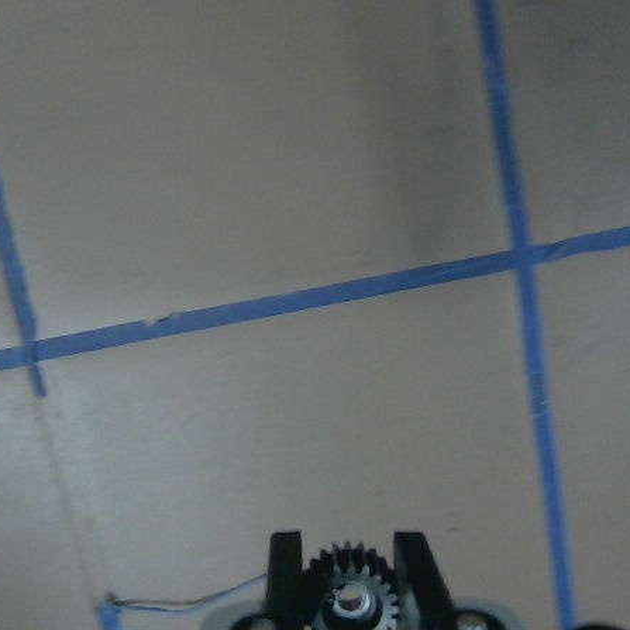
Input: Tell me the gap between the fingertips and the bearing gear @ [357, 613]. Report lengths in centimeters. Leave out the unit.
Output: 1.1
